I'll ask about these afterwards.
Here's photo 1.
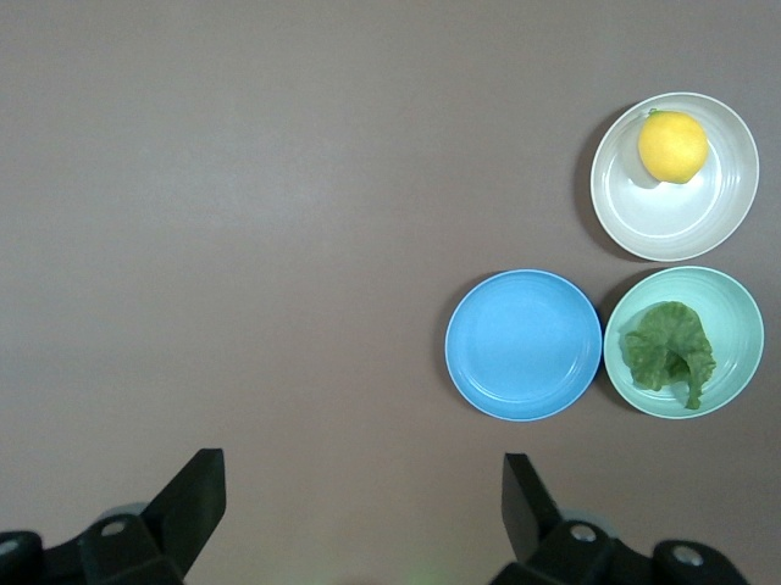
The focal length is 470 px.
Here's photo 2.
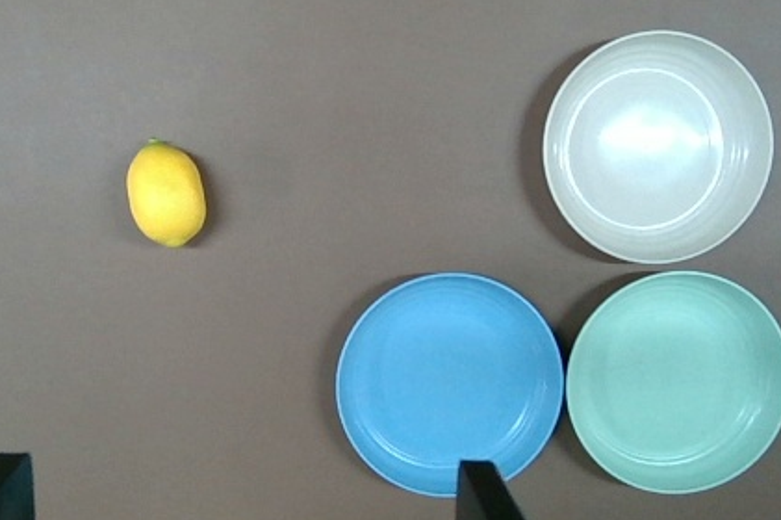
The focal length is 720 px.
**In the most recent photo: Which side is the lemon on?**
Left

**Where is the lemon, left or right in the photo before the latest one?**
Right

